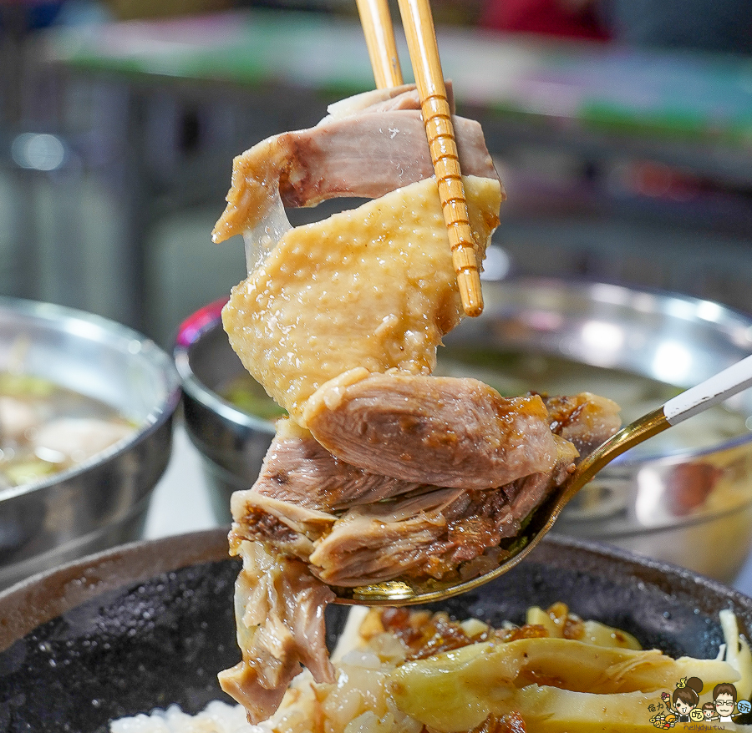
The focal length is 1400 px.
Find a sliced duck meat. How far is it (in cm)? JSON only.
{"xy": [345, 158], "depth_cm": 33.1}
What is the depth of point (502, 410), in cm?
32.7
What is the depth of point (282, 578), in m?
0.324
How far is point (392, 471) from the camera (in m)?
0.320
